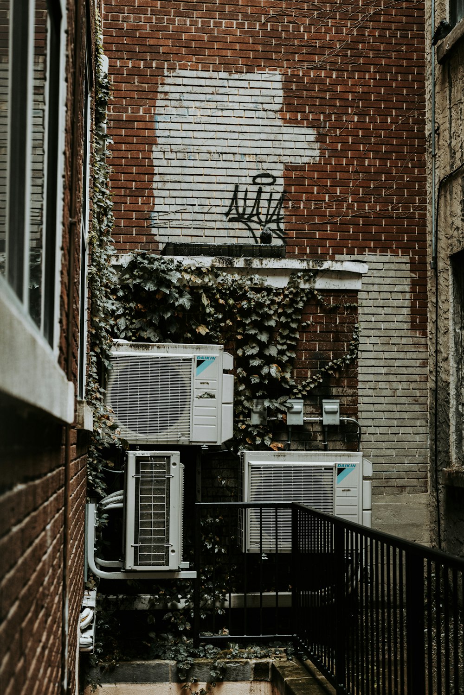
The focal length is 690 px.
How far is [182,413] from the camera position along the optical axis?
598cm

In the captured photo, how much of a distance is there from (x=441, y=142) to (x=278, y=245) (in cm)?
217

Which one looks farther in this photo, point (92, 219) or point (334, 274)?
point (334, 274)

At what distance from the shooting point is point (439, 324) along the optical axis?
767cm

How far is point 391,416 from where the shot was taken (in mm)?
7789

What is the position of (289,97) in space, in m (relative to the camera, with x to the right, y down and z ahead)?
(0.67, -2.88, 8.02)

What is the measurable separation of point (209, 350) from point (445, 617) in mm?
3788

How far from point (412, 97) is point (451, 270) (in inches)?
86.6

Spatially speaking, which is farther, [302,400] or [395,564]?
[302,400]

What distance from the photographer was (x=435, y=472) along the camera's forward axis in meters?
7.62

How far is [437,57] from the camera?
307 inches

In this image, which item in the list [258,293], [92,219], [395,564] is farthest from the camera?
[258,293]

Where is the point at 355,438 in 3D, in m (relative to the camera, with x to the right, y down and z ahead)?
(1.24, 0.91, 6.95)

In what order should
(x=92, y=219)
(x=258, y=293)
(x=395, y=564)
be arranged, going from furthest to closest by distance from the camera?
(x=258, y=293) → (x=92, y=219) → (x=395, y=564)

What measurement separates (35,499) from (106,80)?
16.3 ft

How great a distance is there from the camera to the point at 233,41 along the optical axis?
26.1ft

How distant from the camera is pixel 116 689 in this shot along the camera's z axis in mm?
5230

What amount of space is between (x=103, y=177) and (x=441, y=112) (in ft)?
13.7

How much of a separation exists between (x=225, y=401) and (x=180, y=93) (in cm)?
386

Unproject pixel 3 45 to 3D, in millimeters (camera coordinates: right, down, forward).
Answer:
(-437, -579, 1331)

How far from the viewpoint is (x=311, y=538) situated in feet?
16.4

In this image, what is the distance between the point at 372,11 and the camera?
8117 mm

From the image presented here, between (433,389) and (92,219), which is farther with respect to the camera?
(433,389)
